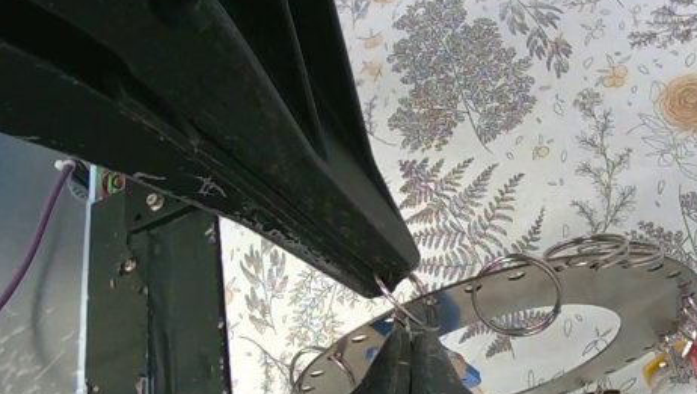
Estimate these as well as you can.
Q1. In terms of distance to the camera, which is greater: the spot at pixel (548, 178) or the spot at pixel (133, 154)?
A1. the spot at pixel (548, 178)

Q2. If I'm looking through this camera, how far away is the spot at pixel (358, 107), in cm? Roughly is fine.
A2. 16 cm

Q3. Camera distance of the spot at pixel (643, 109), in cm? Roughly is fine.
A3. 39 cm

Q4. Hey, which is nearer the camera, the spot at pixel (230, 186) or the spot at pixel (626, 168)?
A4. the spot at pixel (230, 186)

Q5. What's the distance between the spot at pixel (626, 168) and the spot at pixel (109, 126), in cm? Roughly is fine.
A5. 33 cm

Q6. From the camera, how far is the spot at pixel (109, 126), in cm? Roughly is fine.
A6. 12 cm

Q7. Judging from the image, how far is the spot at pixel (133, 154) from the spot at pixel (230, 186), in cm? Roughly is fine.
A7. 2 cm

